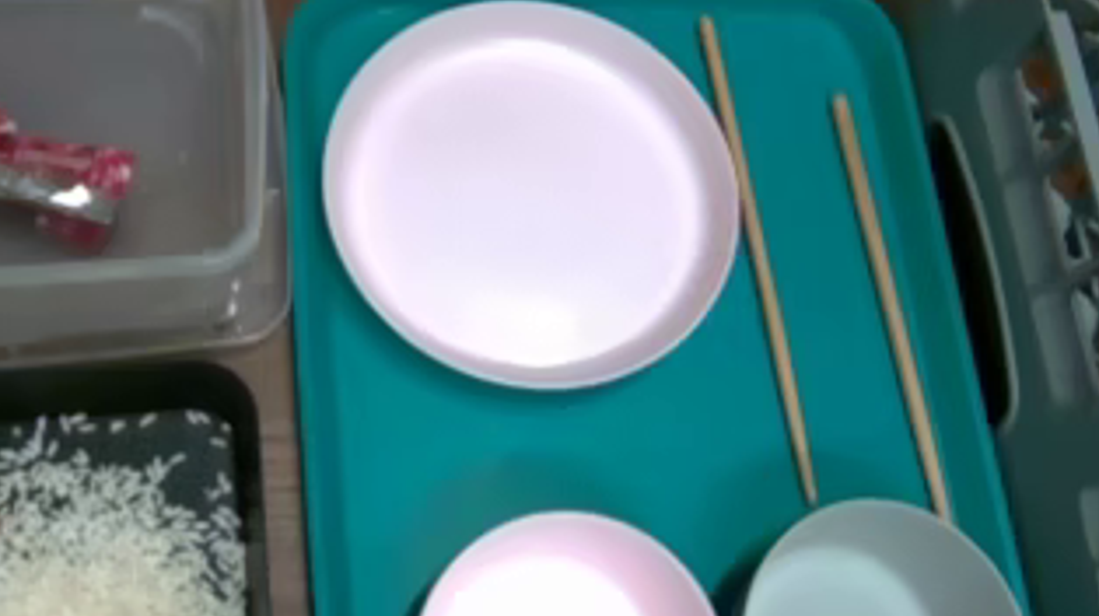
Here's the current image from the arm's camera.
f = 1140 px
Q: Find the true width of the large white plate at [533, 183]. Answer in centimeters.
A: roughly 18.3 centimeters
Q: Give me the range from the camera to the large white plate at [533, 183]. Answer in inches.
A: roughly 20.3 inches
